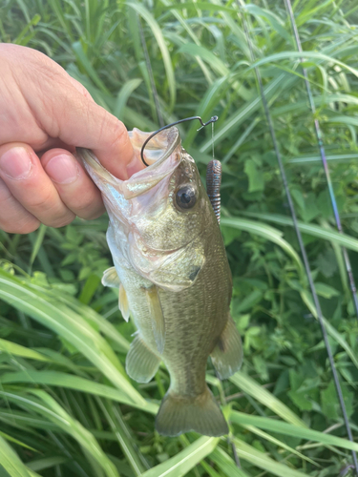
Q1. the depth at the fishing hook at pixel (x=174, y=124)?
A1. Approximately 25.9 centimeters

